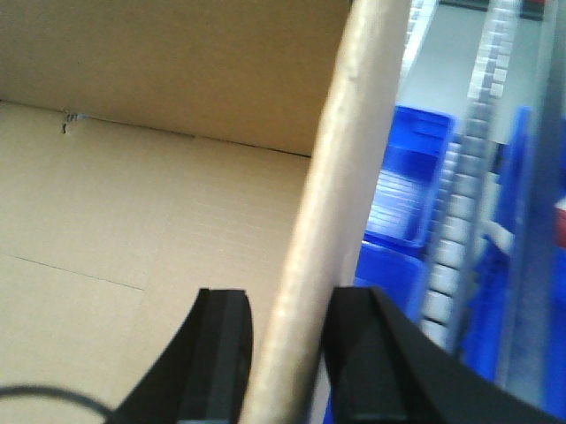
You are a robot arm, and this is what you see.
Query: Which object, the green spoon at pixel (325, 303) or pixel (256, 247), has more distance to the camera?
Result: green spoon not visible
